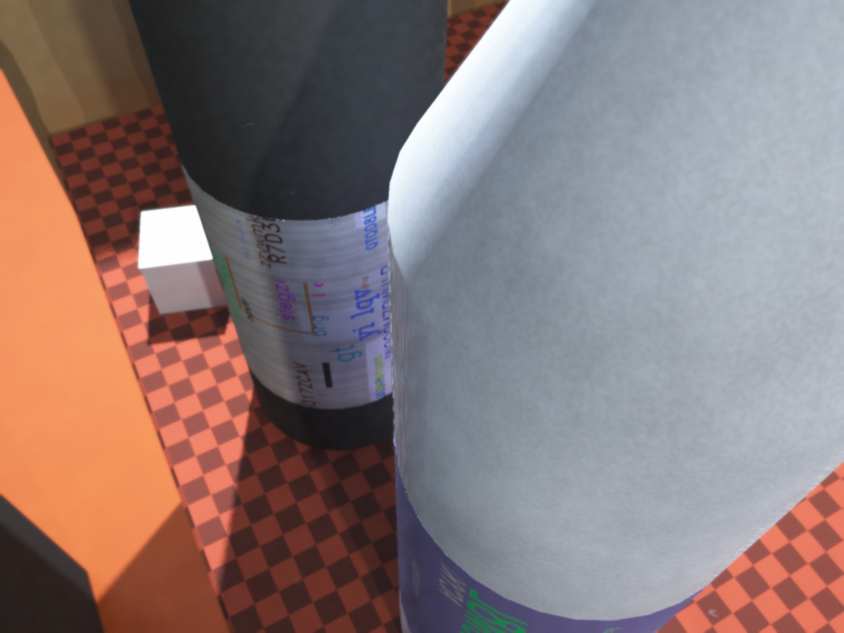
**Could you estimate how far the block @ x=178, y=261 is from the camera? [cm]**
36.3

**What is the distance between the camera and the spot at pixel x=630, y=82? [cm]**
7.8

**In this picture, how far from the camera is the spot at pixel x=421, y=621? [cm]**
22.8

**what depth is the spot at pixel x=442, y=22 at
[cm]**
20.3

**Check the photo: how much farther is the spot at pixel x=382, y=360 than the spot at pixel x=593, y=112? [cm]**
21.4

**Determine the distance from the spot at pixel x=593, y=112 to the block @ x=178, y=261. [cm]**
31.4

